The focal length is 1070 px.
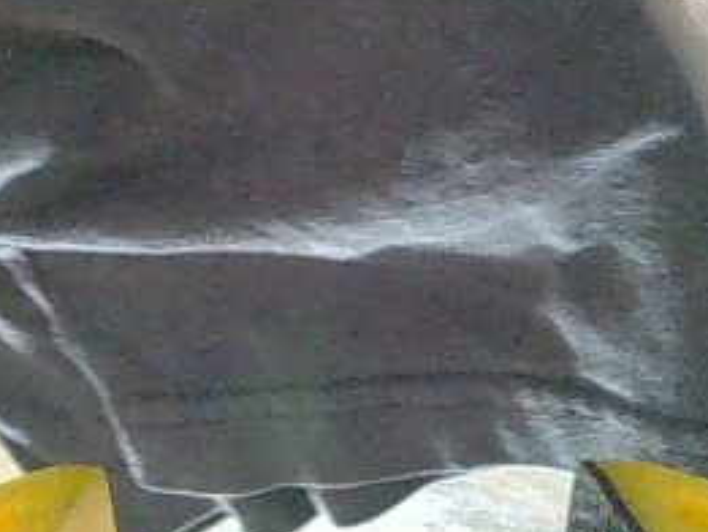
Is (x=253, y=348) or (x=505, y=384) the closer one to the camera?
(x=505, y=384)

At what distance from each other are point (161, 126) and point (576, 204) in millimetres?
69

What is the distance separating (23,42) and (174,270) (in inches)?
2.08

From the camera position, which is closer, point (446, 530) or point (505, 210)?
point (505, 210)

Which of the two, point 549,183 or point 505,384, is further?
point 505,384

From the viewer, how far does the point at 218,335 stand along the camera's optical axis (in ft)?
0.715

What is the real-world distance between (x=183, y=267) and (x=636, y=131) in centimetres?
9.5

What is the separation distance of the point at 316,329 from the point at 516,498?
0.060 metres

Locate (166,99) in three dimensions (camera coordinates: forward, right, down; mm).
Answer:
(174, -31, -28)

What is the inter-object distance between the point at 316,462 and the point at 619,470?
13.5 cm

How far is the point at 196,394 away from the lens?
22.6cm

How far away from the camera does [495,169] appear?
166 mm

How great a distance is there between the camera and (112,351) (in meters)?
0.230

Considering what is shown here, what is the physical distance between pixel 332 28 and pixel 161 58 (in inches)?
1.18

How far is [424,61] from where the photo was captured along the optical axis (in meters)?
0.151

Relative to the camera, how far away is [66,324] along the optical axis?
233 millimetres

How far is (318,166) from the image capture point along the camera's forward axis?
0.172 meters

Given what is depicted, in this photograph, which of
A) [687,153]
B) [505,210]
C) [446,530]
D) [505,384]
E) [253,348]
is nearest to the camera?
[687,153]

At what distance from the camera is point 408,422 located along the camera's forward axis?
0.207 meters

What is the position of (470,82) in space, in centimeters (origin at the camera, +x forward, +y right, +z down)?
(15.0, 1.7, -2.6)

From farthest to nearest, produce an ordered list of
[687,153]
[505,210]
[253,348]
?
[253,348] → [505,210] → [687,153]

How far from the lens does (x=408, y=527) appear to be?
257 millimetres

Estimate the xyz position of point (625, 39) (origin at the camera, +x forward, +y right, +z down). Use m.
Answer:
(0.140, 0.036, -0.030)
